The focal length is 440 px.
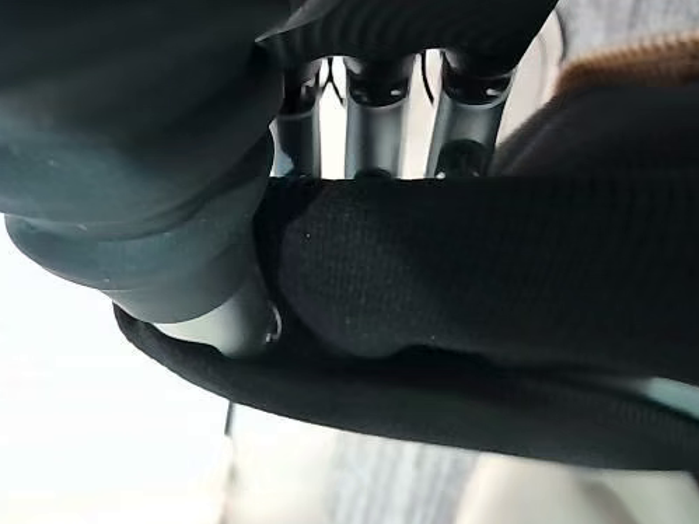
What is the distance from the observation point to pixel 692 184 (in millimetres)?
71

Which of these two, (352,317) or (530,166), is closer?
(352,317)

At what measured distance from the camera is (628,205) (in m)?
0.074

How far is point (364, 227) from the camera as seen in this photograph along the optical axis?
3.21 inches

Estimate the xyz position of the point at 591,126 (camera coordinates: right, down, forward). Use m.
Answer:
(0.056, -0.031, 0.113)

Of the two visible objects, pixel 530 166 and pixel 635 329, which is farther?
pixel 530 166

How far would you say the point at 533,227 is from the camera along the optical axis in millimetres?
76

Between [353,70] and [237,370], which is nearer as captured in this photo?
[237,370]

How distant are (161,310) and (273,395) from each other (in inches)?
1.26

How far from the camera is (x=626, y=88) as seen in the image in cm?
12.4

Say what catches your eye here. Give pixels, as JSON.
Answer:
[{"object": "black cloth", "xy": [533, 275]}]

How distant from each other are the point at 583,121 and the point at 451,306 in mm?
69

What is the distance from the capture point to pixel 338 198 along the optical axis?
3.37 inches

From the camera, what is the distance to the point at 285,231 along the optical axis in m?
0.084

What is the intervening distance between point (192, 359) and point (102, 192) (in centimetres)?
4.9

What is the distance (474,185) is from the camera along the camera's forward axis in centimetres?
8.1

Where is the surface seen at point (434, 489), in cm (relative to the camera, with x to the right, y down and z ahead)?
(16.6, 44.1, 83.4)

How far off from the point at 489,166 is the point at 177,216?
110 mm
